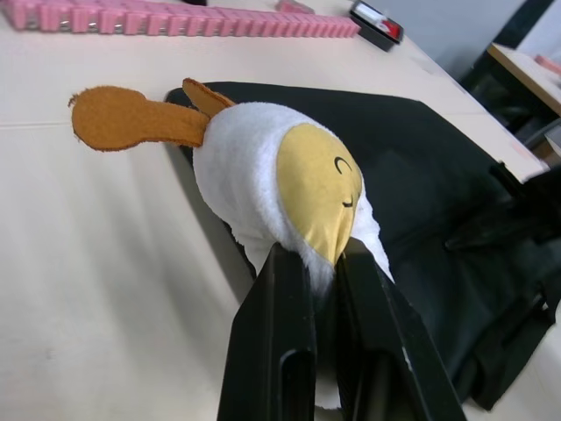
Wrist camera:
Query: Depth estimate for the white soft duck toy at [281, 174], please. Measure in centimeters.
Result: Approximately 7.9 centimeters.
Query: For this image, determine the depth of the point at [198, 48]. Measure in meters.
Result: Approximately 0.394 meters.
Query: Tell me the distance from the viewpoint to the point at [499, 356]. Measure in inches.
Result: Approximately 9.5 inches.
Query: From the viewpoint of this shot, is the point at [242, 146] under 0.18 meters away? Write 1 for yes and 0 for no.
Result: 1
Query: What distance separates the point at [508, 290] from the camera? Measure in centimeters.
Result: Approximately 27.6 centimeters.
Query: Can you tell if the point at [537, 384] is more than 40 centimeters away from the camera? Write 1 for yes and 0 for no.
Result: 0
